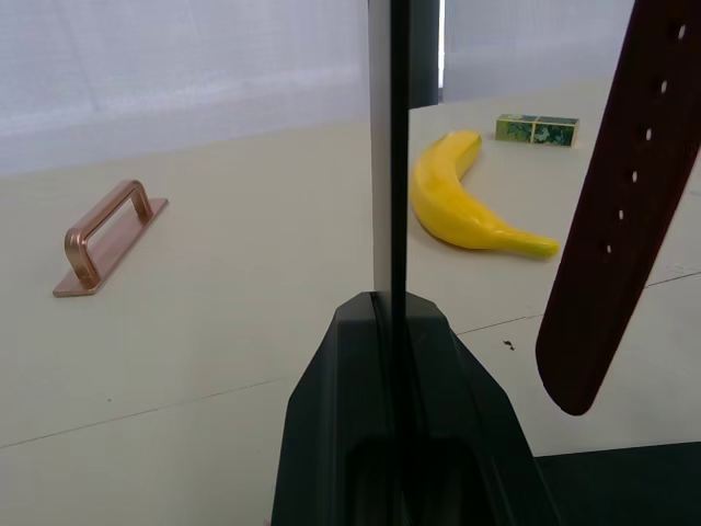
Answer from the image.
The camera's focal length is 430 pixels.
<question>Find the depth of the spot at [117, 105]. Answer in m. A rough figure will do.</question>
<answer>~0.61 meters</answer>
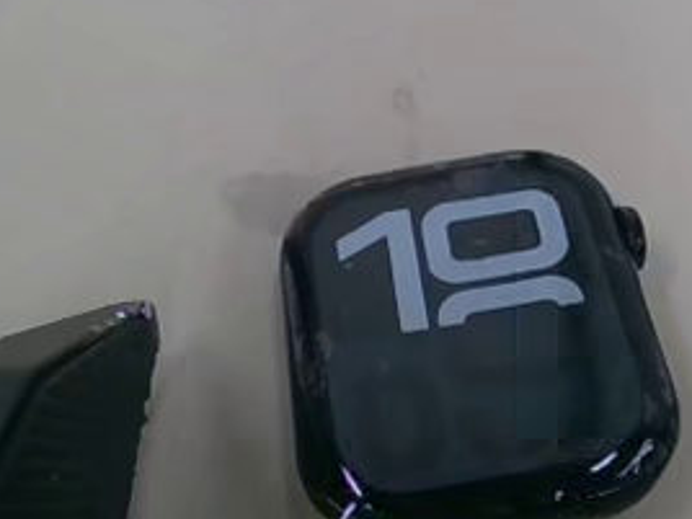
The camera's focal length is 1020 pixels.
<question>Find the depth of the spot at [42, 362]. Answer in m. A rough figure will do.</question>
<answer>~0.08 meters</answer>
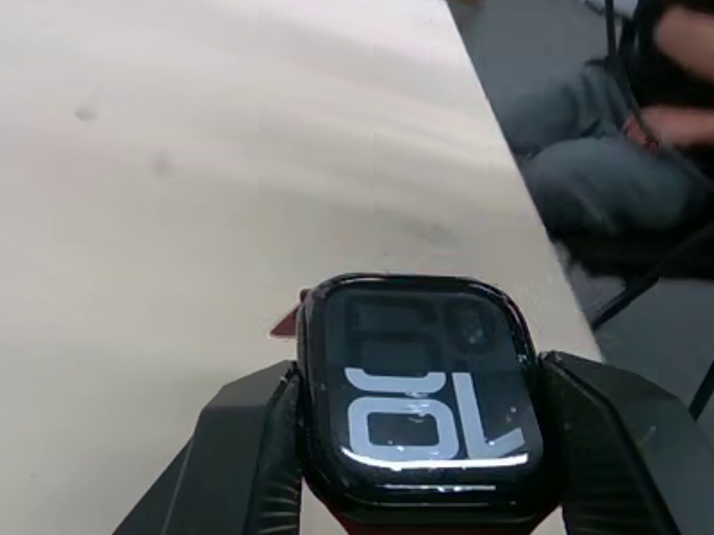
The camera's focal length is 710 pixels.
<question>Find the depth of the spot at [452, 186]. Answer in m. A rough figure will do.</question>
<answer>~0.40 meters</answer>
